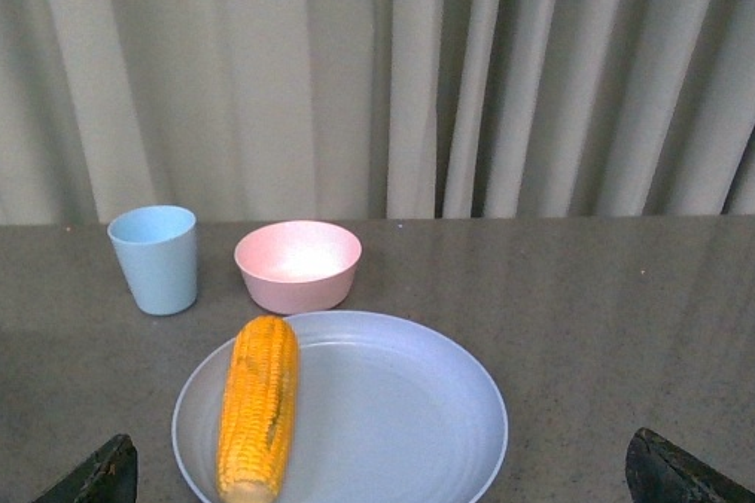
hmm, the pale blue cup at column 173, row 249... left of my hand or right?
Left.
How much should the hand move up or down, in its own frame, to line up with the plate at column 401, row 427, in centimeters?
The TCP, moving up or down in the tool frame to center on the plate at column 401, row 427, needs to go 21 cm down.
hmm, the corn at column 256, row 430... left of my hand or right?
Left.
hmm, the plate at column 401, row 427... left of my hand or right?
Right.
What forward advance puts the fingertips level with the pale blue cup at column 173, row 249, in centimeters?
39 cm.
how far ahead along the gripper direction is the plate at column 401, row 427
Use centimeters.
About 25 cm.
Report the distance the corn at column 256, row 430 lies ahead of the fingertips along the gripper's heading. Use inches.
8 in or so.
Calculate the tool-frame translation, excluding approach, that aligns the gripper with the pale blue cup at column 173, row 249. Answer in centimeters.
Go 14 cm to the left and 13 cm down.
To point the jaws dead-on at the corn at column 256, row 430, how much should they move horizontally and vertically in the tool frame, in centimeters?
Aligning the claw with the corn at column 256, row 430 in the end effector's frame takes 5 cm to the left and 17 cm down.
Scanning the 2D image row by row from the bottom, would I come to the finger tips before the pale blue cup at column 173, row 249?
Yes.
